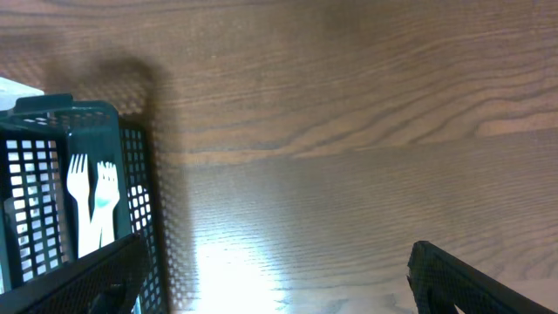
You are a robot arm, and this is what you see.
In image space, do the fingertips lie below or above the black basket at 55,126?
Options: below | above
below
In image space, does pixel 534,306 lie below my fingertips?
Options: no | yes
yes
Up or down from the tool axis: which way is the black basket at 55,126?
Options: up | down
down
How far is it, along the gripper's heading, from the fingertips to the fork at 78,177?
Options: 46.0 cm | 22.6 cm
22.6 cm
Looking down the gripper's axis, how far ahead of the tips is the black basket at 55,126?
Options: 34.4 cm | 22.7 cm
22.7 cm
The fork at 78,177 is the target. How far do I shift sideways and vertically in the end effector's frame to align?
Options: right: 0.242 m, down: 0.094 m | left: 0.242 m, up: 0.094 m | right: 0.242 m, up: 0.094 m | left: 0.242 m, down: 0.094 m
left: 0.242 m, down: 0.094 m
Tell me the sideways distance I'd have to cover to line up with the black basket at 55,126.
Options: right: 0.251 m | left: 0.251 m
left: 0.251 m
